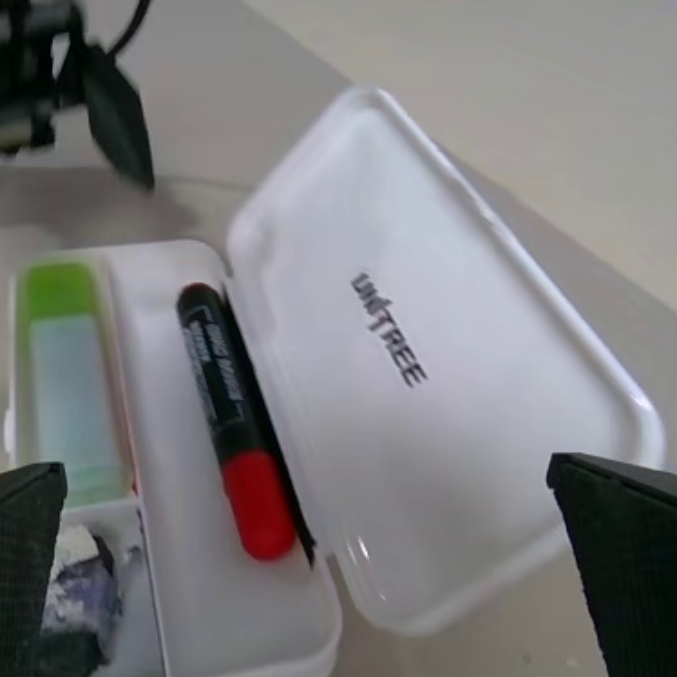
distance from the green-capped marker at (69,379) to the red marker at (230,417) is roughly 62 millimetres
The width across the red marker at (230,417) works out to 16 millimetres.
